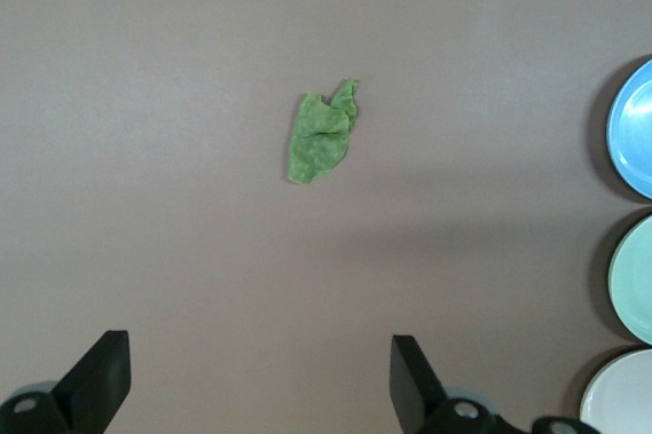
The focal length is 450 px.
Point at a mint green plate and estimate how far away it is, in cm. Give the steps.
Location: (630, 273)
Opposite edges: (630, 230), (630, 330)
Apparent size = 330 − 230 = 100 px
Physical size ≈ 13.6 cm
Depth = focal length × physical size / apparent size = 450 × 13.6 / 100 = 61.2 cm
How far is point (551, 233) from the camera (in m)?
0.596
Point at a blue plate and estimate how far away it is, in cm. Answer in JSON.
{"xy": [630, 116], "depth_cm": 56.8}
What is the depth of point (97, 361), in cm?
12.7
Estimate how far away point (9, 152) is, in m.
0.586
